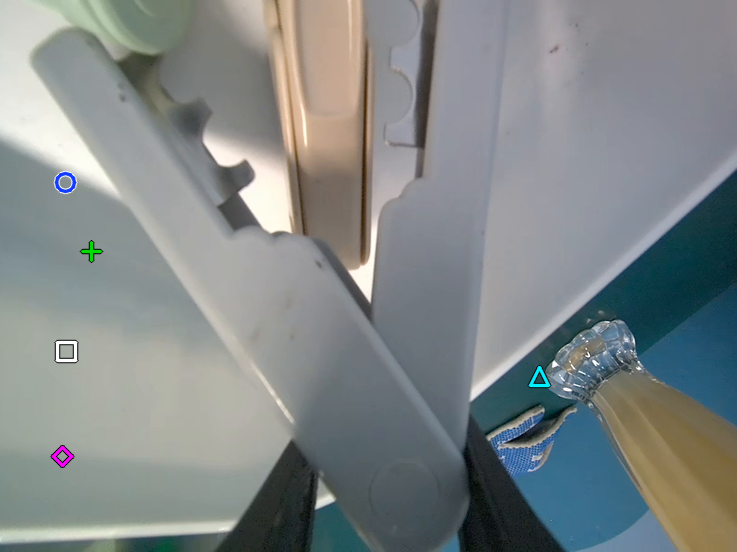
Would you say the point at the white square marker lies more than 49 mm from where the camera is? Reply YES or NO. YES
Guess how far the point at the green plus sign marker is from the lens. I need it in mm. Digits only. 113
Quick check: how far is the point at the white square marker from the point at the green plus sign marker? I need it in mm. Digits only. 33
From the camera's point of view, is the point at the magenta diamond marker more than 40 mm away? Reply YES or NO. YES
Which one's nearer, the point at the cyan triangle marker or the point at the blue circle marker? point at the blue circle marker
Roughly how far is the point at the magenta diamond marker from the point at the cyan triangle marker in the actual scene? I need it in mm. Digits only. 332
